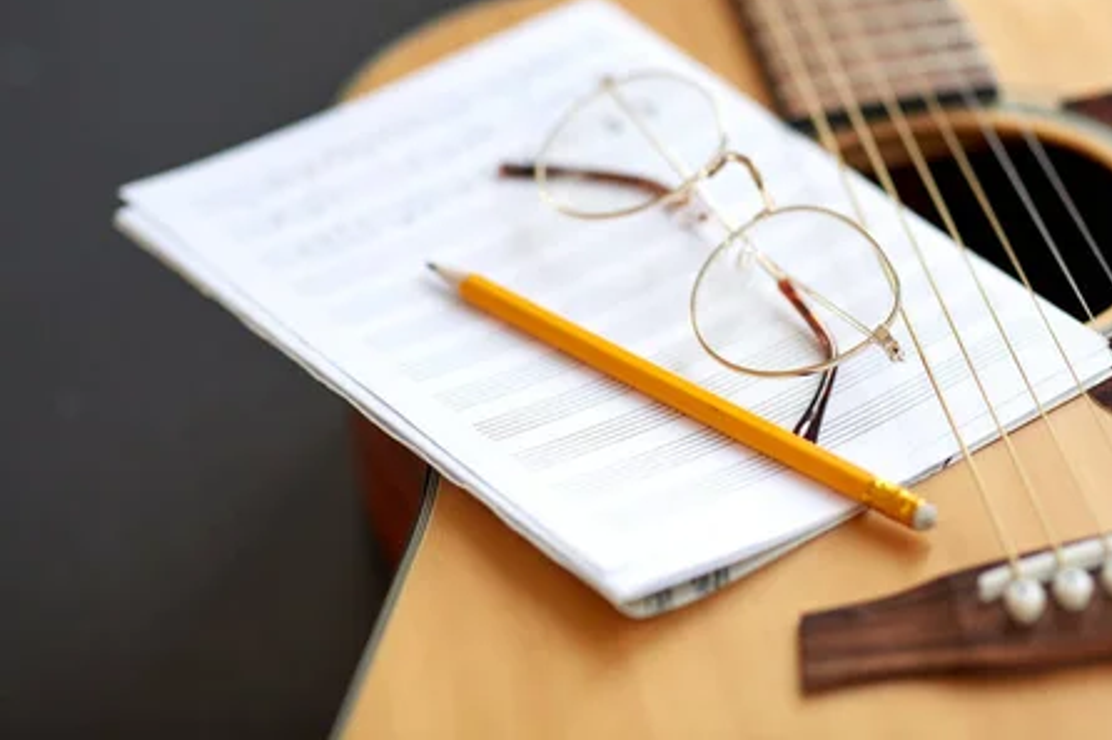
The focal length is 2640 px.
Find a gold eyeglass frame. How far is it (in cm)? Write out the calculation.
Pixel: (734, 232)
Opposite edges: (572, 103), (898, 360)
Apparent size = √((898 - 572)² + (360 - 103)²) = 415 px
Actual size ≈ 12.8 cm
Distance = focal length × actual size / apparent size = 2640 × 12.8 / 415 = 81.4 cm
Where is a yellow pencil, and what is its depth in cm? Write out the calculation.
Pixel: (694, 399)
Opposite edges: (430, 265), (933, 524)
Apparent size = √((933 - 430)² + (524 - 265)²) = 566 px
Actual size ≈ 16.1 cm
Distance = focal length × actual size / apparent size = 2640 × 16.1 / 566 = 75.1 cm
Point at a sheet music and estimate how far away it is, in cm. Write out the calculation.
Pixel: (622, 277)
Opposite edges: (128, 188), (1025, 419)
Apparent size = √((1025 - 128)² + (419 - 188)²) = 926 px
Actual size ≈ 28.0 cm
Distance = focal length × actual size / apparent size = 2640 × 28.0 / 926 = 79.8 cm
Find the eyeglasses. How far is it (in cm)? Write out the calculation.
Pixel: (756, 260)
Opposite edges: (572, 105), (901, 355)
Apparent size = √((901 - 572)² + (355 - 105)²) = 413 px
Actual size ≈ 12.7 cm
Distance = focal length × actual size / apparent size = 2640 × 12.7 / 413 = 81.2 cm
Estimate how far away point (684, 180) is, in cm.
84.2
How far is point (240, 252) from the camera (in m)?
0.824
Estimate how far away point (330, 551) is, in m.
1.034
